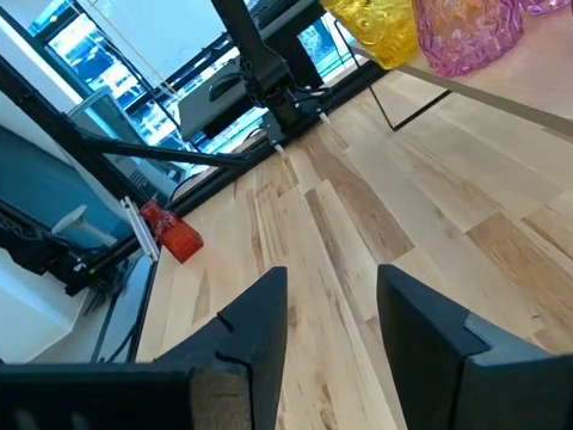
Given pixel column 314, row 171 and pixel column 39, row 398, return the one farther from the camera.
pixel column 314, row 171

Which one is deeper in the image, pixel column 541, row 295 or pixel column 475, row 115?
pixel column 475, row 115

Give the 3D distance separating pixel column 39, row 398 and pixel column 523, row 401.
2.1 in

the depth at pixel column 466, row 146?
17.9 in

Pixel column 523, row 401 — depth?
1.8 in

Camera-to-pixel column 60, row 332 range?
119.3 in

Estimate the real-world distance between pixel column 541, row 295 and pixel column 466, row 146.
8.9 in

Determine the distance from pixel column 314, row 171 to pixel column 475, row 115.
10.0 in

